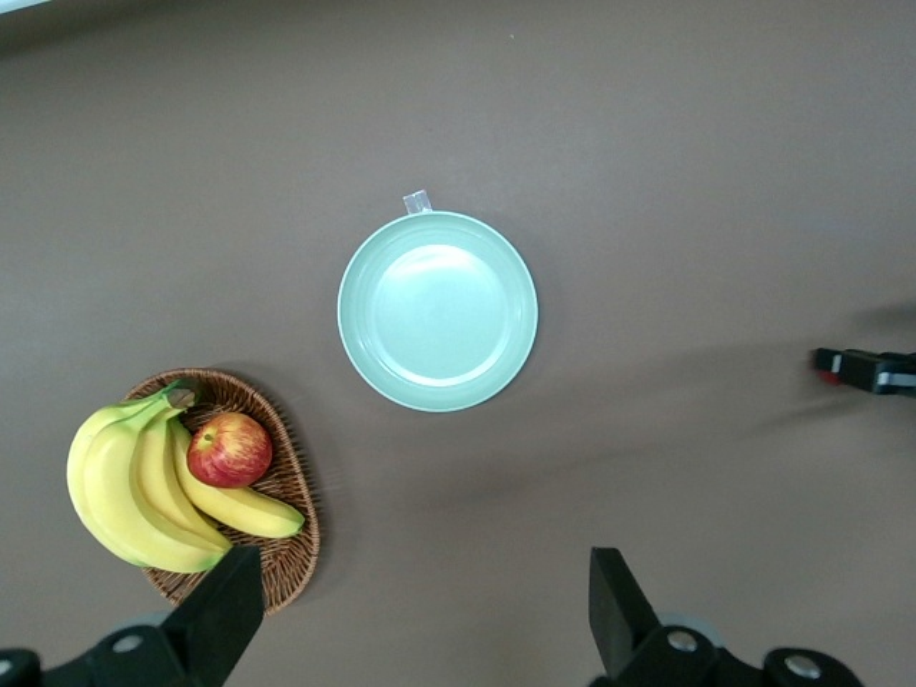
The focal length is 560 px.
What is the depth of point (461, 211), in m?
0.558
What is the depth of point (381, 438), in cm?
59.0
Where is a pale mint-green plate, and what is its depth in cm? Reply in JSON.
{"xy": [437, 299], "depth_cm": 56.5}
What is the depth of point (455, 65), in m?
0.542
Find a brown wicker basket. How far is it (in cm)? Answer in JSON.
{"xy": [288, 558], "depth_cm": 59.9}
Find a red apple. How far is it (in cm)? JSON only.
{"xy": [231, 451], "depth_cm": 52.7}
